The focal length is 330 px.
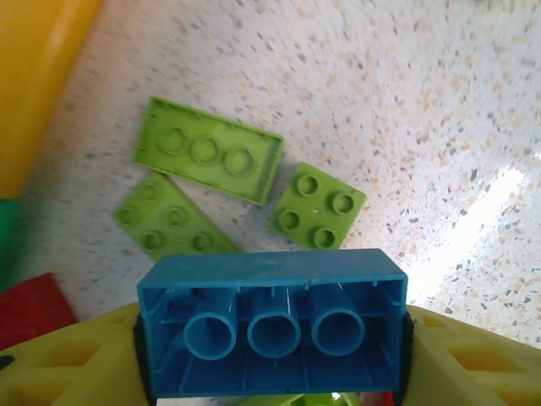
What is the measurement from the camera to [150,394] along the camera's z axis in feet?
0.27

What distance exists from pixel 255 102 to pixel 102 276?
116mm

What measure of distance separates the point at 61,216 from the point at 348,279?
0.15m

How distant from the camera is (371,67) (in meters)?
0.15

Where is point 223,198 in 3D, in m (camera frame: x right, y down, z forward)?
(-0.023, -0.002, 0.160)

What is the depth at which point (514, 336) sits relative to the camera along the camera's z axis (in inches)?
5.97

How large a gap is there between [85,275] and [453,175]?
0.19m

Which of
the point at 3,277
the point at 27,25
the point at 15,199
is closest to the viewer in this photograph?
the point at 27,25

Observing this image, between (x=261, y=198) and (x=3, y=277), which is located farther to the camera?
(x=3, y=277)

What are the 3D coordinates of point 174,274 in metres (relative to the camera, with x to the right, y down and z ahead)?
(-0.024, 0.018, 0.083)

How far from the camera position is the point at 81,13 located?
13.1 cm

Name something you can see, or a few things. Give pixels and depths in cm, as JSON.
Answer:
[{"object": "blue brick", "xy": [270, 326], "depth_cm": 8.9}, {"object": "red brick", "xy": [29, 309], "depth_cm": 15.1}]

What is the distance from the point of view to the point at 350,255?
0.09m

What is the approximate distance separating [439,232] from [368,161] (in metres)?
0.05

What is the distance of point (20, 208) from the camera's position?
16.9cm

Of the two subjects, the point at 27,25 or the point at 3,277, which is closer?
the point at 27,25

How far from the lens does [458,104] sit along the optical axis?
0.489 feet

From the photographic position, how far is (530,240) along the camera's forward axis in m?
0.15
